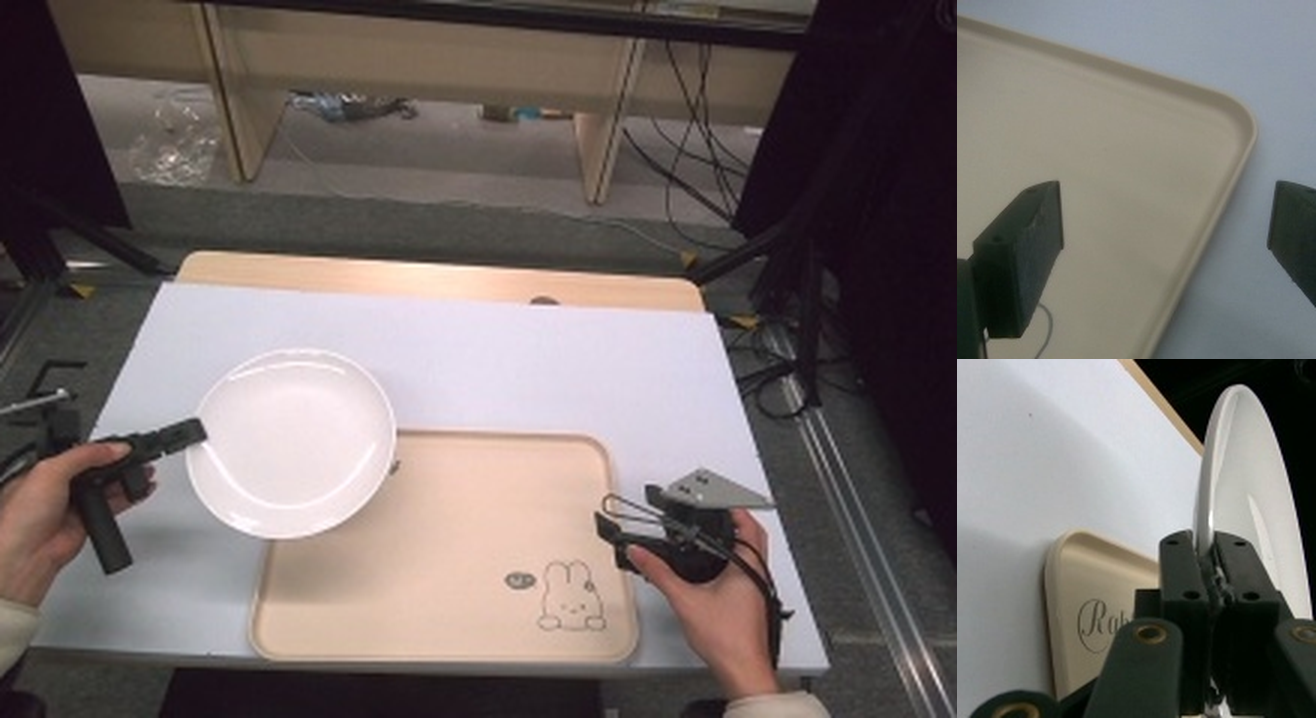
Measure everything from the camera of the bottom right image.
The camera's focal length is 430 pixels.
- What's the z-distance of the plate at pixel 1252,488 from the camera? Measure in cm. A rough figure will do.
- About 23 cm from the camera.
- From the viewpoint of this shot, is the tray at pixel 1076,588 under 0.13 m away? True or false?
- false
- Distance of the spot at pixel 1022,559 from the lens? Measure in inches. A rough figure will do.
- Depth: 9 in.
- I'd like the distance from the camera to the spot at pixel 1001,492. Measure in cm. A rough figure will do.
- Close to 22 cm.
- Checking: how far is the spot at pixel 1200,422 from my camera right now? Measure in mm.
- Approximately 1357 mm.
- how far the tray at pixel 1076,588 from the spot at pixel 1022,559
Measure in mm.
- That's roughly 41 mm.
